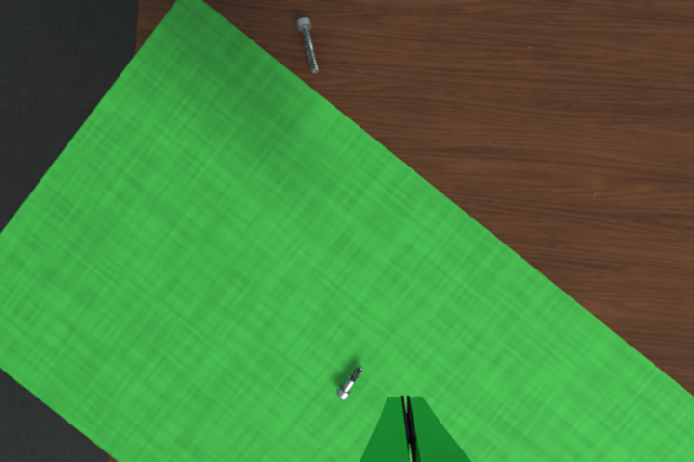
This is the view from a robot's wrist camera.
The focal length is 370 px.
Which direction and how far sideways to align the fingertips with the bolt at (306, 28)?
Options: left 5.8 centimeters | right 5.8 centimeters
left 5.8 centimeters
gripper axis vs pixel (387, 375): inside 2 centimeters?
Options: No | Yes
No
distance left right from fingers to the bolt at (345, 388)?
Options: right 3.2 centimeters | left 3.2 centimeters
left 3.2 centimeters
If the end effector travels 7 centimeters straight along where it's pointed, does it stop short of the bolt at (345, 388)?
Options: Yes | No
Yes
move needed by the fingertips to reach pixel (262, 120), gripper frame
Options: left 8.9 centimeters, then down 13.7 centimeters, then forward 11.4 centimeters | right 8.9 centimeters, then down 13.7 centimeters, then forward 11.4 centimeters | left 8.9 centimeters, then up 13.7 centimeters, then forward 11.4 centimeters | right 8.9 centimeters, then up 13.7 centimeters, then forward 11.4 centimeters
left 8.9 centimeters, then up 13.7 centimeters, then forward 11.4 centimeters
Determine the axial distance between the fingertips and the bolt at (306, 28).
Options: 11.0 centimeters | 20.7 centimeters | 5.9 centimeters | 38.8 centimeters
11.0 centimeters
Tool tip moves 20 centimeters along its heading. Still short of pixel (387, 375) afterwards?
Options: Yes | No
No
